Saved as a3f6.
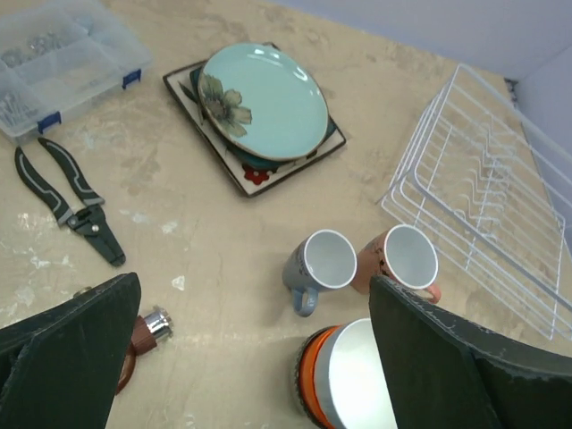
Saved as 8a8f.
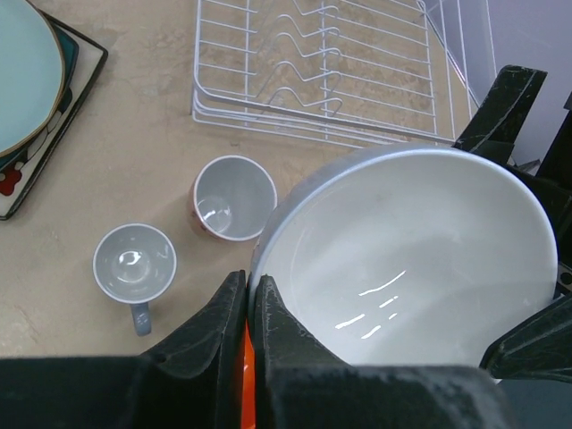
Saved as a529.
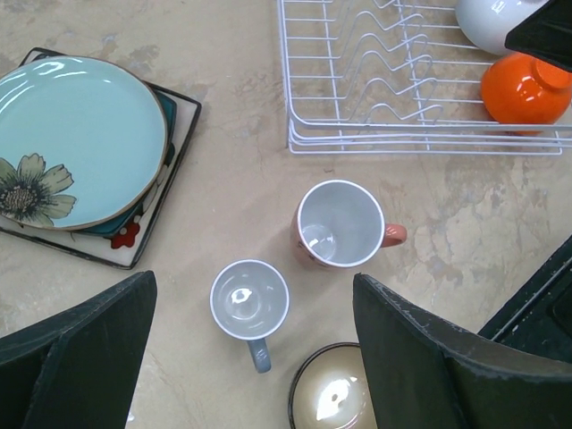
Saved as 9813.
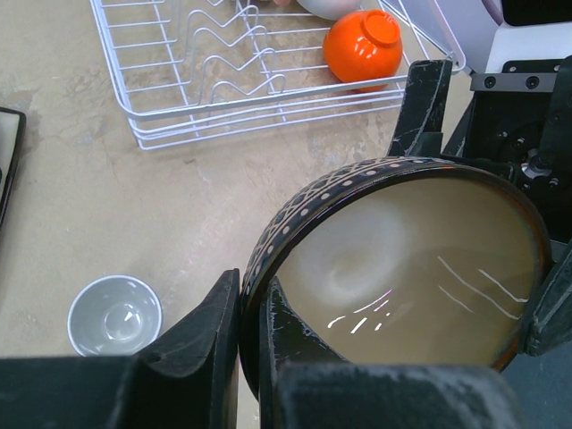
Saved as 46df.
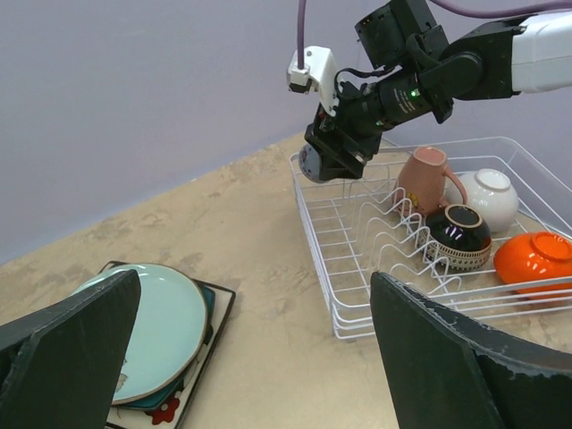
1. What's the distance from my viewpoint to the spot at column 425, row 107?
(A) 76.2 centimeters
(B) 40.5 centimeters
B
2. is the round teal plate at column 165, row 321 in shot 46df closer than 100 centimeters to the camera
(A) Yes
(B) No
A
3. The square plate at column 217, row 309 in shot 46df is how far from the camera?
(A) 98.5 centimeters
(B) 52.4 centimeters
B
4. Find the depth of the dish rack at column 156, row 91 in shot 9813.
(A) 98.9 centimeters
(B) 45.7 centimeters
B
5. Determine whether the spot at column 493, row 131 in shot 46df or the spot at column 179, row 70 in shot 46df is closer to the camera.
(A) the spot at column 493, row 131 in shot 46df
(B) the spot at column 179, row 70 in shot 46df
B
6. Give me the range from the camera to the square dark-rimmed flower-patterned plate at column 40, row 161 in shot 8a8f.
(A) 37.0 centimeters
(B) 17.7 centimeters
A
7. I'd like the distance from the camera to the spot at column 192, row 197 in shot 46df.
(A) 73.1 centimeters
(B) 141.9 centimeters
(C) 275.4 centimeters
A
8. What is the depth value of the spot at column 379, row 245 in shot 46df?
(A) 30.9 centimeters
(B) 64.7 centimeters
B
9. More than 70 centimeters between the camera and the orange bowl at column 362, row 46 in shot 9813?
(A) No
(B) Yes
A
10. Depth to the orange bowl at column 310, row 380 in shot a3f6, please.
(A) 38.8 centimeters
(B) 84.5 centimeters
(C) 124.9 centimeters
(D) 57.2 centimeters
A
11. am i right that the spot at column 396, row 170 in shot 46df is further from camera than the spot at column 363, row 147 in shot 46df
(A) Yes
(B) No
A
